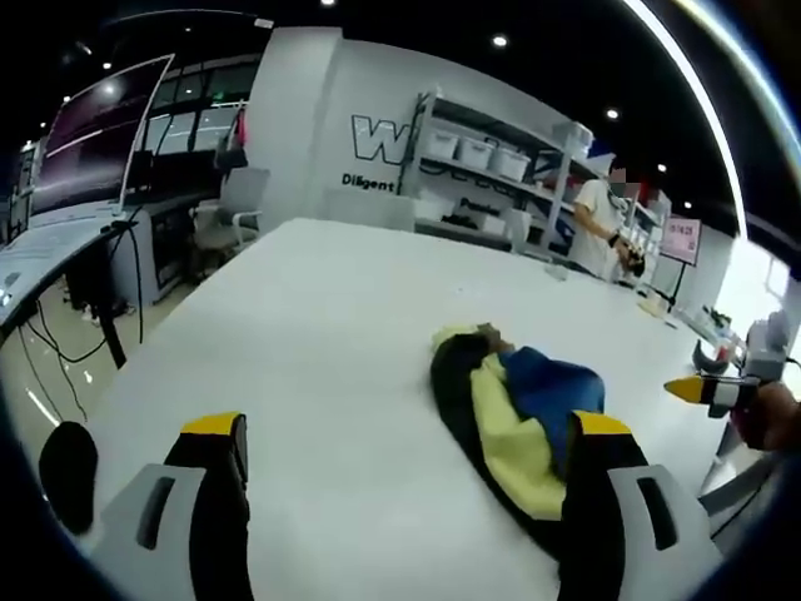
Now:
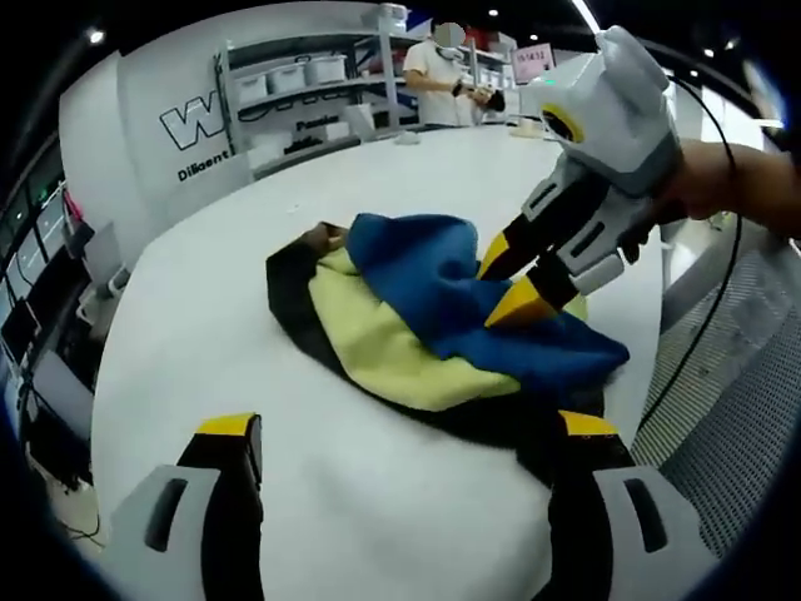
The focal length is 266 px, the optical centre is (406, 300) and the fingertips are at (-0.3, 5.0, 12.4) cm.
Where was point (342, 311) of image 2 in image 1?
[499, 407]
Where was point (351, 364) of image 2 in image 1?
[491, 452]
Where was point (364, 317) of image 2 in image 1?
[514, 421]
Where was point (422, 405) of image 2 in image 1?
[528, 509]
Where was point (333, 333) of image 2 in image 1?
[486, 421]
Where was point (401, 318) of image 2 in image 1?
[545, 436]
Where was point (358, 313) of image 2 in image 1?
[510, 416]
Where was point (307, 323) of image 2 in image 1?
[454, 402]
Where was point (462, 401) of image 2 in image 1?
[555, 519]
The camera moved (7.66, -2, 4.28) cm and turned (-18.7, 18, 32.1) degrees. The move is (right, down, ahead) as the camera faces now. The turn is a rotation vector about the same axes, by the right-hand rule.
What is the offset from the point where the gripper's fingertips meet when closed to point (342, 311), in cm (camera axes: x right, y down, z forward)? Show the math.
Match in image 1: (499, 407)
Lens distortion: too large to triangulate
Depth ≈ 19.9 cm
Right of the camera = (x - centre x) * depth / focal length = (342 - 406) * 19.9 / 266 = -4.8 cm
Down from the camera = (y - centre y) * depth / focal length = (311 - 300) * 19.9 / 266 = 0.8 cm
From the fingertips = (right, down, depth) - fingertips = (-4.8, 0.8, 19.9) - (-0.3, 5.0, 12.4) = (-4.5, -4.2, 7.5) cm
Between the fingers? no
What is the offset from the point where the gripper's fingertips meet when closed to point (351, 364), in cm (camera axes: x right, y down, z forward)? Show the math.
Match in image 1: (491, 452)
Lens distortion: too large to triangulate
Depth ≈ 17.2 cm
Right of the camera ≈ -3.7 cm
Down from the camera ≈ 4.3 cm
From the fingertips = (right, down, depth) - fingertips = (-3.7, 4.3, 17.2) - (-0.3, 5.0, 12.4) = (-3.4, -0.7, 4.8) cm
Between the fingers? no
